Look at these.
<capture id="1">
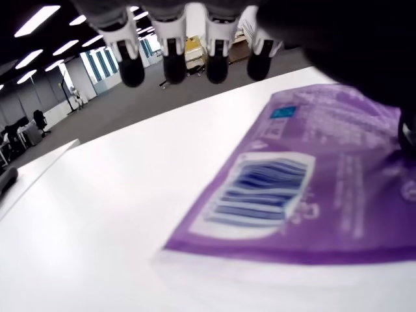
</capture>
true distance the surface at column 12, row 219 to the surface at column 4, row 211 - 9.0 centimeters
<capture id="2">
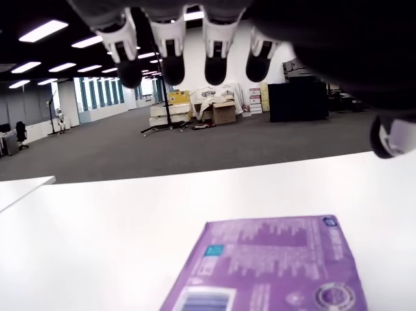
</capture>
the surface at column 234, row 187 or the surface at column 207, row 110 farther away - the surface at column 207, row 110
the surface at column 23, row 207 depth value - 42.5 centimeters
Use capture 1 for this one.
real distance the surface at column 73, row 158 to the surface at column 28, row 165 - 28.8 centimeters
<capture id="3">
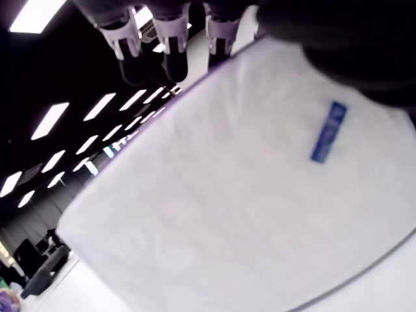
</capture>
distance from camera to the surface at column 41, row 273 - 43.2 centimeters
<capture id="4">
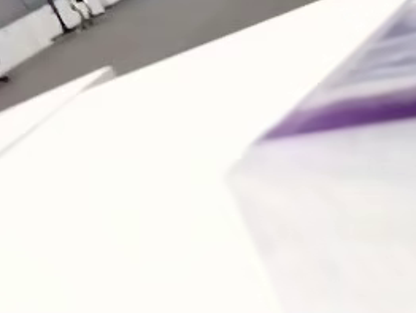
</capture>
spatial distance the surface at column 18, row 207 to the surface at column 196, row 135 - 11.4 centimeters
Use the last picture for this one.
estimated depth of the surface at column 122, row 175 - 34.4 centimeters
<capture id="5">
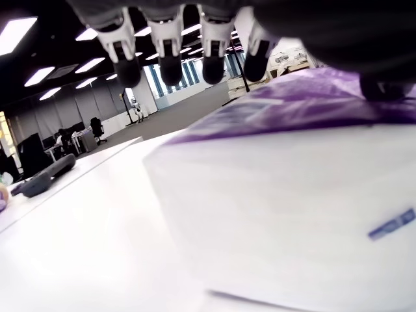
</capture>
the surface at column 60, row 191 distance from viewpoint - 43.4 centimeters
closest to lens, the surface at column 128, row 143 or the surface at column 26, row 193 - the surface at column 26, row 193
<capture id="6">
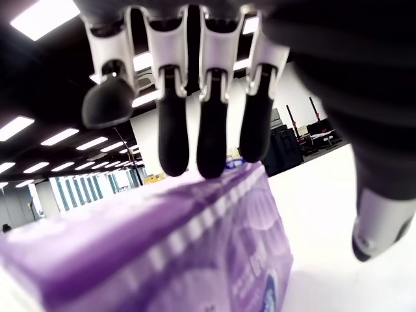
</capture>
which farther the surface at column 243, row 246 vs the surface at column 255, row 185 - the surface at column 255, row 185
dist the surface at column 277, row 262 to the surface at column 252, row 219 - 2.5 centimeters
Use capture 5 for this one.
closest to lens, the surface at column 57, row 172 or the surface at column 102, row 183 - the surface at column 102, row 183
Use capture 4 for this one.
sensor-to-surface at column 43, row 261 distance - 28.3 centimeters
